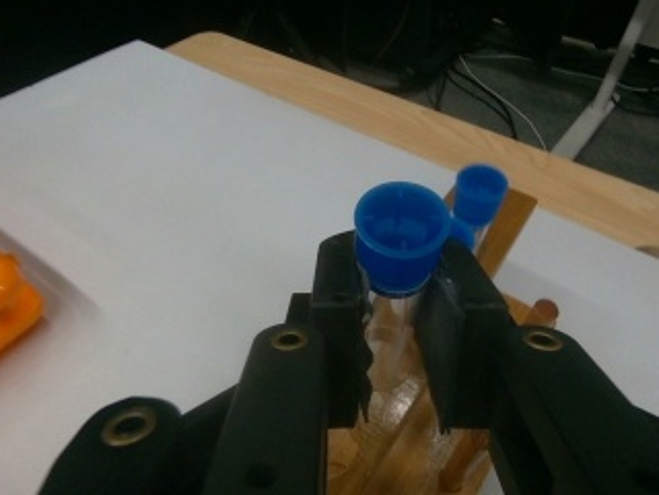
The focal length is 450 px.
The distance from the camera to point (435, 188) is 32.9 cm.
The distance between the camera and point (326, 64) comes out to 147.9 cm.
Point (627, 258) appears at a camera distance of 27.9 cm.
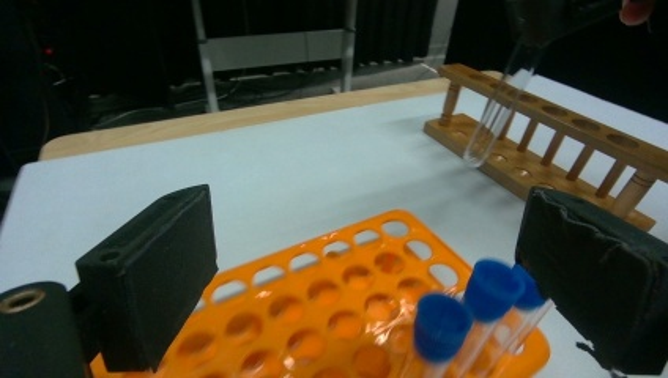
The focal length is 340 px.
The distance from the camera to point (325, 296) is 18.8 cm.
The distance between the camera and point (68, 40) comes out to 159.6 cm.
Point (396, 16) appears at a camera distance of 244.2 cm.
